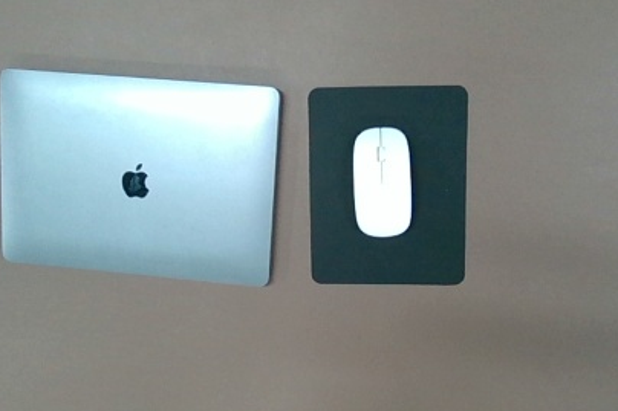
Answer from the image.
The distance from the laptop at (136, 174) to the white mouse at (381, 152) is 26.3 cm.
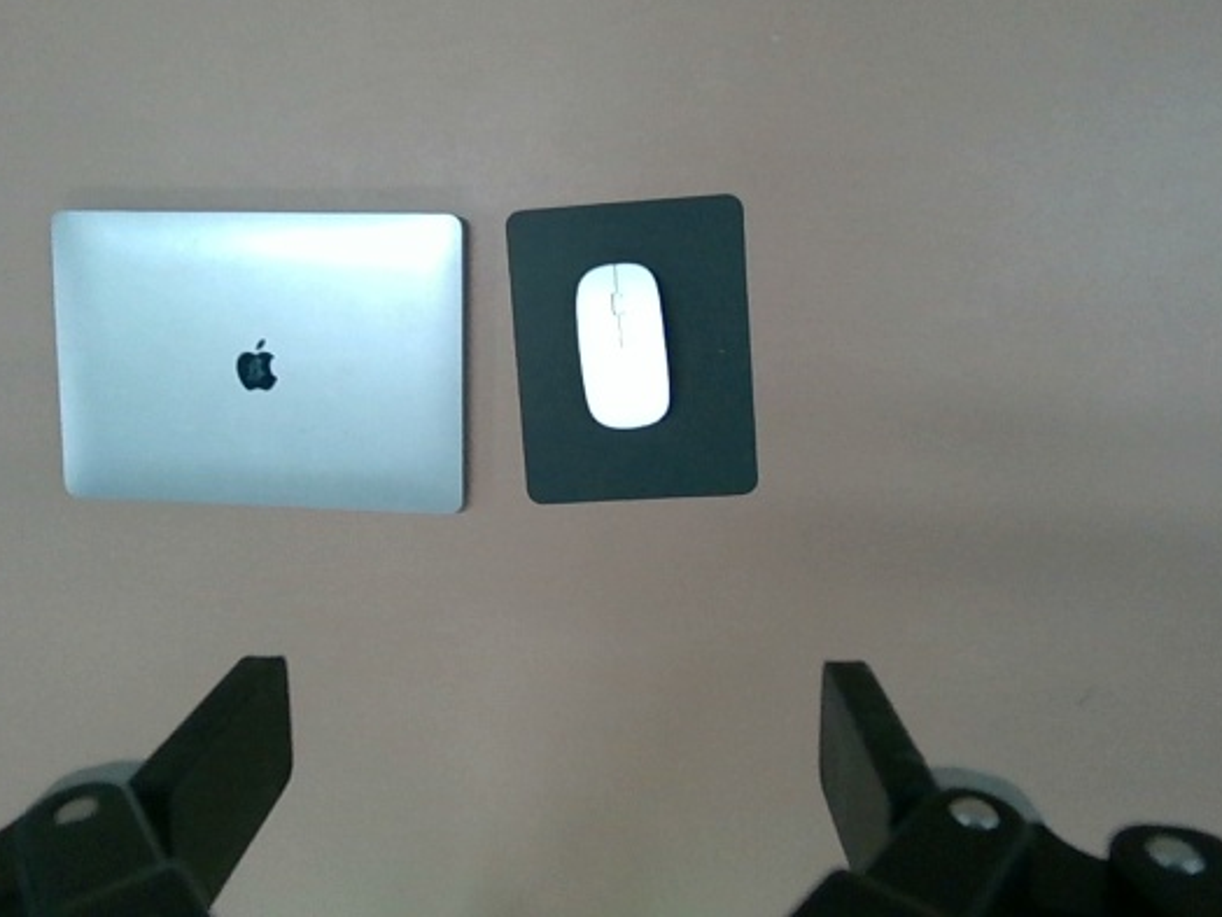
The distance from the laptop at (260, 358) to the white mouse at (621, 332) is 26.2 cm.
